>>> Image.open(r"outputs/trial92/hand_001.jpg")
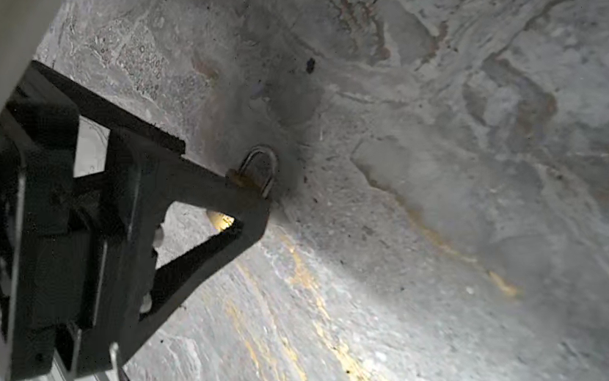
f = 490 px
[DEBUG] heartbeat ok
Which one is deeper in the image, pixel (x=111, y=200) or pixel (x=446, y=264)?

pixel (x=446, y=264)

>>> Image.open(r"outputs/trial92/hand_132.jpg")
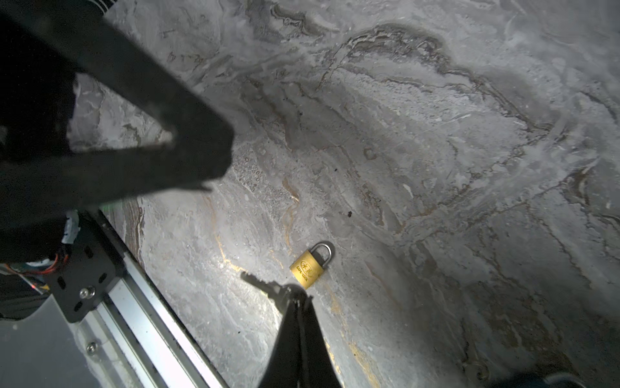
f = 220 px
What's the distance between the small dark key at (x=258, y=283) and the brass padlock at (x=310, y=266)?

roughly 5.7 cm

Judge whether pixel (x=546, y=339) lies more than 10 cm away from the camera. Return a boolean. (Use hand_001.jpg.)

true

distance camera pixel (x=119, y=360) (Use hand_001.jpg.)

roughly 13.8 cm

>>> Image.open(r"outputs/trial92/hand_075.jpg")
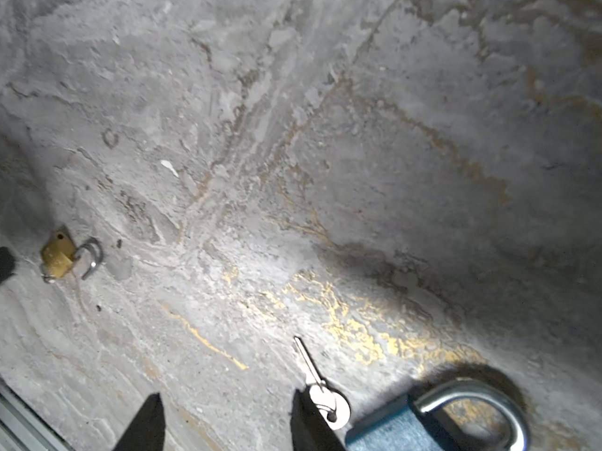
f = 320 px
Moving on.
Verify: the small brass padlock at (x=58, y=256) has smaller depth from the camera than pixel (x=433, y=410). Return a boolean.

false

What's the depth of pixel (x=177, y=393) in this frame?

roughly 18.5 cm

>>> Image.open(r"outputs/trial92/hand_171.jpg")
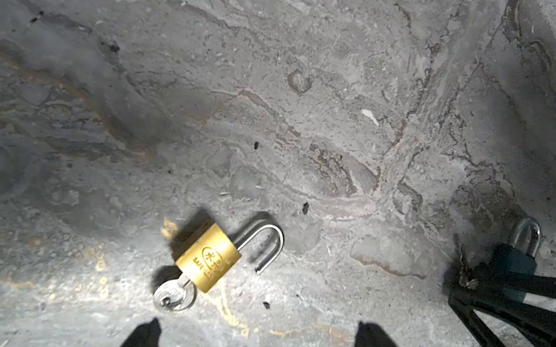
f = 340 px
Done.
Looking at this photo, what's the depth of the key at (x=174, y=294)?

roughly 15.9 cm

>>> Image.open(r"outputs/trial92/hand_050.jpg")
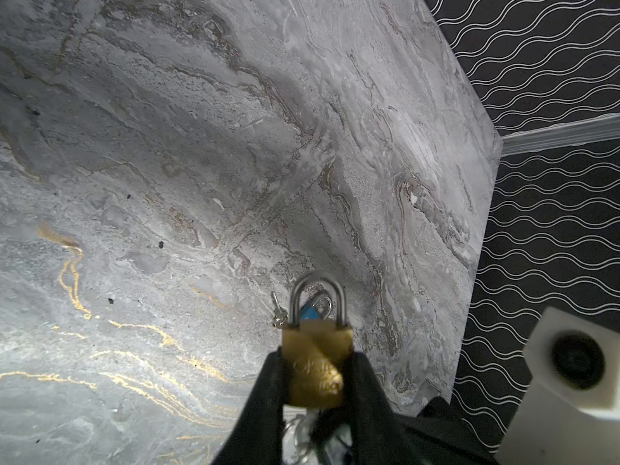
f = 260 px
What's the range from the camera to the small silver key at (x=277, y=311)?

roughly 31.0 cm

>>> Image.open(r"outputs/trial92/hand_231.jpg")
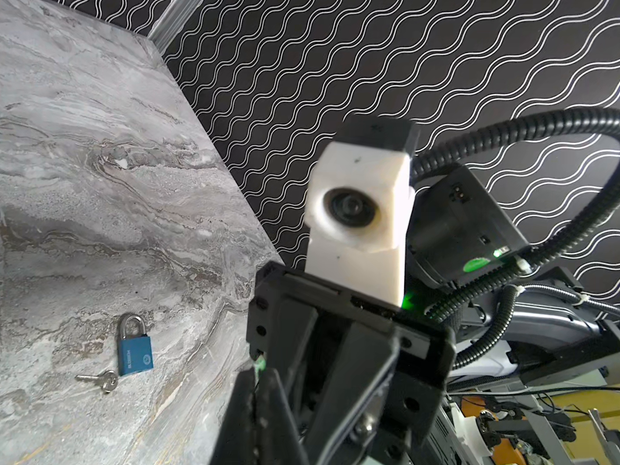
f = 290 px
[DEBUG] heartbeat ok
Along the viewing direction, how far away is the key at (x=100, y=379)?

roughly 28.1 cm

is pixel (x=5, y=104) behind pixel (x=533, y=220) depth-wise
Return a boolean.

false

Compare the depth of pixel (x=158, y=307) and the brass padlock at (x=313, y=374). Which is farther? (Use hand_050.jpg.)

pixel (x=158, y=307)

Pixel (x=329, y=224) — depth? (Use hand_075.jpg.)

roughly 14.8 cm

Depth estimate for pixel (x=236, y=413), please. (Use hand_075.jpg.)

roughly 17.4 cm

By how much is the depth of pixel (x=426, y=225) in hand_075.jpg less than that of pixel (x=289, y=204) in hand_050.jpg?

17.1 cm

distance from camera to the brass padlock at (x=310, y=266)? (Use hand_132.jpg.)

roughly 20.1 cm

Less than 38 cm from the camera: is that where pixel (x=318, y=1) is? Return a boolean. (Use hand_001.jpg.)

true

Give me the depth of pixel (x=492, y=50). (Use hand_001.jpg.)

roughly 18.2 cm

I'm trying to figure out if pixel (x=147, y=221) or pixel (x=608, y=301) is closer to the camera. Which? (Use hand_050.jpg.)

pixel (x=147, y=221)

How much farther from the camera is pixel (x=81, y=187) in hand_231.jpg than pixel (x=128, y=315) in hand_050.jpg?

11.5 cm

